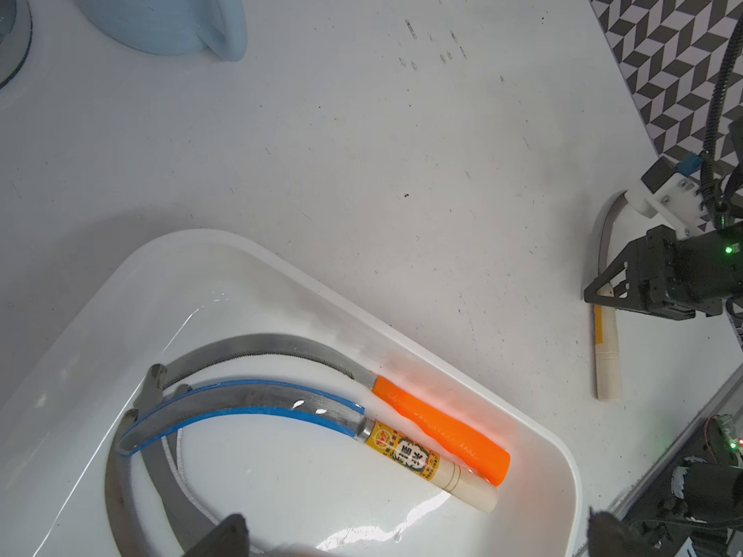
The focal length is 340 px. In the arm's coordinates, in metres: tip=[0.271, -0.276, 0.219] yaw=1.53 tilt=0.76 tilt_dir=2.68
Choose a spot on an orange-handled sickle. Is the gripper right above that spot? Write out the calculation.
Orange-handled sickle: at (440, 430)
Spot straight below the gripper: (309, 444)
Gap right in the picture ~ 0.108 m
Gap up in the picture ~ 0.008 m
Picture right, in the arm's axes = (cos(yaw), sin(yaw)) = (cos(1.53), sin(1.53)) = (0.041, 0.999)
Picture up, in the arm's axes = (-sin(yaw), cos(yaw)) = (-0.999, 0.041)
Move = gap right * picture right + gap up * picture up = 0.108 * (0.041, 0.999) + 0.008 * (-0.999, 0.041) = (-0.004, 0.108) m
Goal = tip + move = (0.271, -0.276) + (-0.004, 0.108) = (0.267, -0.168) m
Distance to move = sqrt((-0.004)**2 + 0.108**2) = 0.108 m
Lined up (within 0.02 m)? 0.108 >= 0.02, so no
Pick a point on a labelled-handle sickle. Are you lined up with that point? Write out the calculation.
Labelled-handle sickle: at (404, 452)
Spot straight below the gripper: (309, 444)
Gap right in the picture ~ 0.072 m
Gap up in the picture ~ -0.006 m
Picture right, in the arm's axes = (cos(yaw), sin(yaw)) = (cos(1.53), sin(1.53)) = (0.041, 0.999)
Picture up, in the arm's axes = (-sin(yaw), cos(yaw)) = (-0.999, 0.041)
Move = gap right * picture right + gap up * picture up = 0.072 * (0.041, 0.999) + (-0.006) * (-0.999, 0.041) = (0.009, 0.072) m
Goal = tip + move = (0.271, -0.276) + (0.009, 0.072) = (0.280, -0.204) m
Distance to move = sqrt(0.009**2 + 0.072**2) = 0.073 m
Lined up (within 0.02 m)? 0.073 >= 0.02, so no
